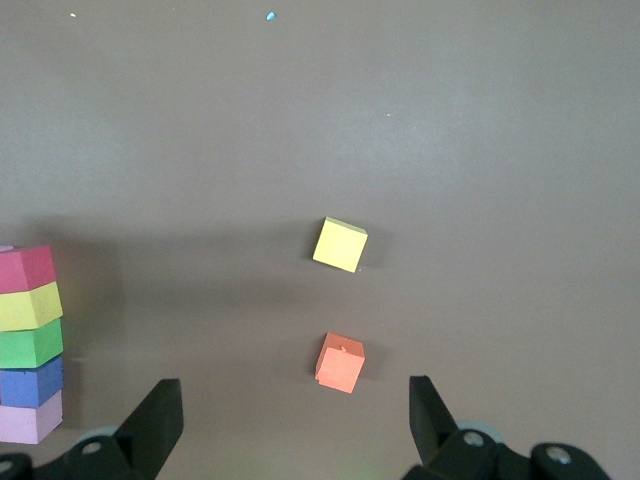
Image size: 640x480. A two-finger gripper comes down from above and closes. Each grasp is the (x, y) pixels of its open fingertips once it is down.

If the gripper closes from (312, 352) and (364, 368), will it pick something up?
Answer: Yes

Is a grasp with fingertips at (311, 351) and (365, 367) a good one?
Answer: Yes

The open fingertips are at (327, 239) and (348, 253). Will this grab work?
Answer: No

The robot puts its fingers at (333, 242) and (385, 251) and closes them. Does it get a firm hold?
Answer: No

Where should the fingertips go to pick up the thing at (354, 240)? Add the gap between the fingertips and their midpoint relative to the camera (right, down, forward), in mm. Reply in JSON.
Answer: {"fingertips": [[313, 233], [366, 251]], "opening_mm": 83, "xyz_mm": [26, 2, 575]}

